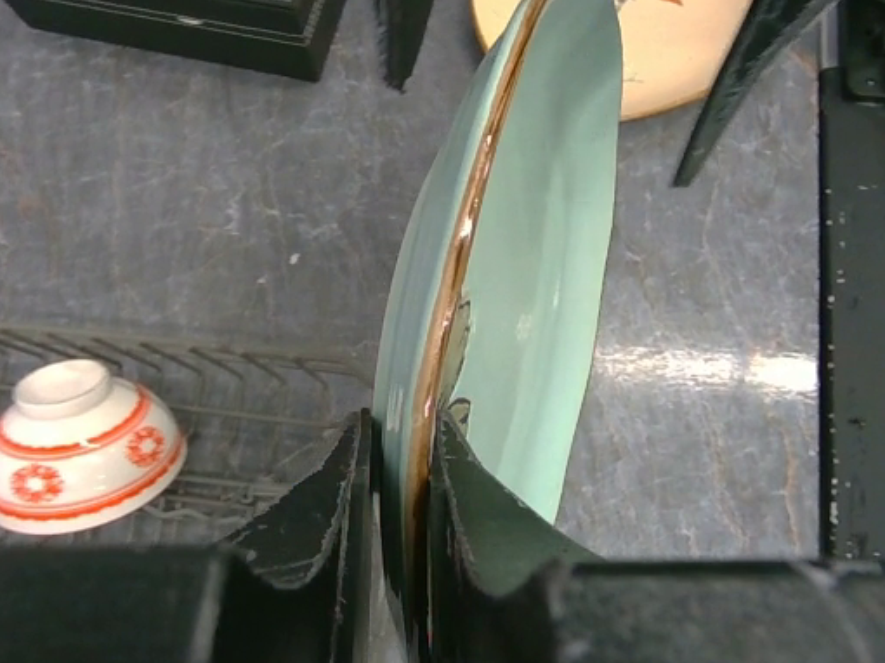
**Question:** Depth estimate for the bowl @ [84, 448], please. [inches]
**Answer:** Roughly 14.0 inches from the viewpoint.

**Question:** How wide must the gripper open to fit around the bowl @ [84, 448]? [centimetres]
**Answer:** Somewhere near 9.4 centimetres.

